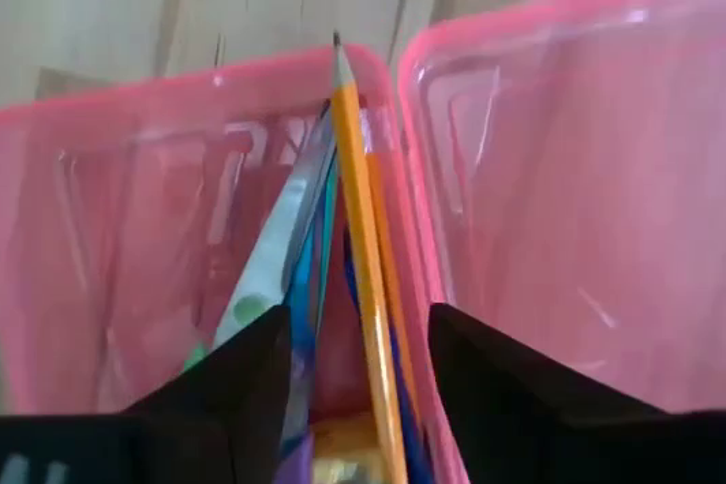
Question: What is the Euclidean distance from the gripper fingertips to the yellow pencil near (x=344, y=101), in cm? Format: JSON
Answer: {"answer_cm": 5.4}

